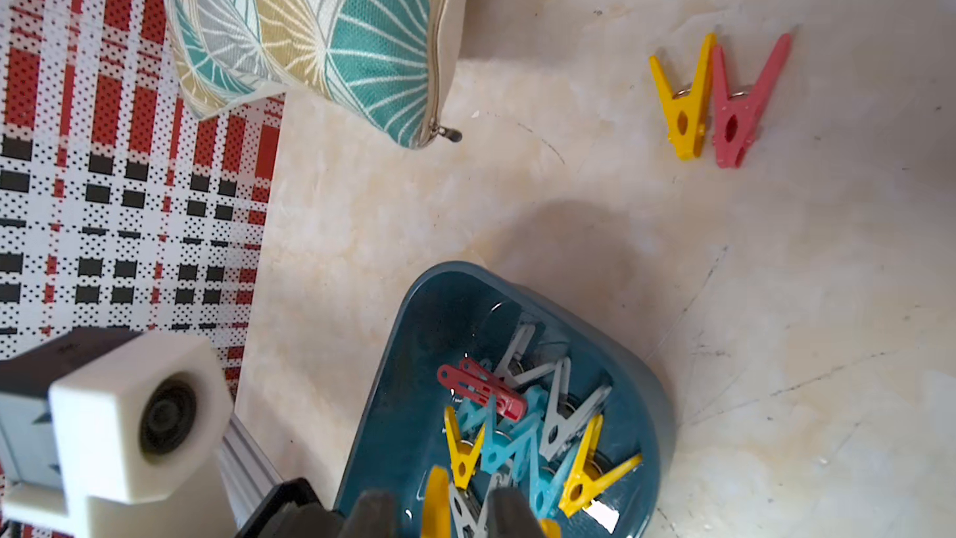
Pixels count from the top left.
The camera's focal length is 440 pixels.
- If the red clothespin at (463, 377) were pushed sideways until it fit snugly against the yellow clothespin at (683, 109), which way would it travel in the photo, left or right?
= right
- If the picture were reflected across its vertical centre line, is the red clothespin at (463, 377) then to the right or left of the yellow clothespin at (683, 109)?
= right
